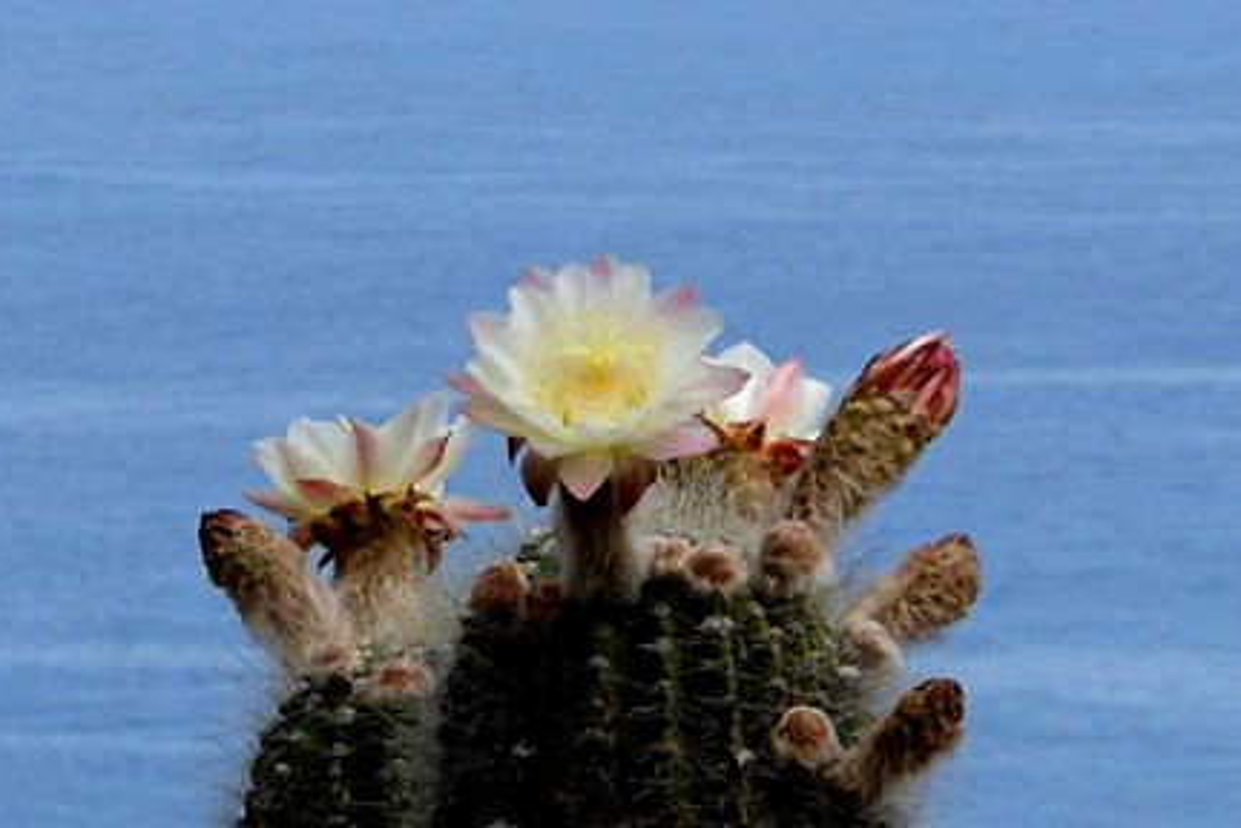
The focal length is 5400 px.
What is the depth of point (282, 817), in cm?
202.4
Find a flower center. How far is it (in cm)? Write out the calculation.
Location: (596, 369)
Edge pixels: (535, 383), (656, 357)
Size in the image = sqrt((656 - 535)^2 + (383 - 357)^2) = 124 px
Physical size ≈ 4.5 cm
Depth = focal length * physical size / size in the image = 5400 * 4.5 / 124 = 196.0 cm
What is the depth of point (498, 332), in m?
1.98
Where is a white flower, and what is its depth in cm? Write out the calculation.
Location: (596, 372)
Edge pixels: (449, 378), (745, 372)
Size in the image = sqrt((745 - 449)^2 + (378 - 372)^2) = 296 px
Physical size ≈ 10.8 cm
Depth = focal length * physical size / size in the image = 5400 * 10.8 / 296 = 197.0 cm
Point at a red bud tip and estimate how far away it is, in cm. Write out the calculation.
Location: (917, 378)
Edge pixels: (868, 363), (958, 389)
Size in the image = sqrt((958 - 868)^2 + (389 - 363)^2) = 94 px
Physical size ≈ 3.6 cm
Depth = focal length * physical size / size in the image = 5400 * 3.6 / 94 = 206.8 cm
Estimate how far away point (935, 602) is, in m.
2.03
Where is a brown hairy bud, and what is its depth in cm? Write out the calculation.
Location: (877, 432)
Edge pixels: (808, 521), (946, 343)
Size in the image = sqrt((946 - 808)^2 + (521 - 343)^2) = 225 px
Physical size ≈ 8.6 cm
Depth = focal length * physical size / size in the image = 5400 * 8.6 / 225 = 206.4 cm
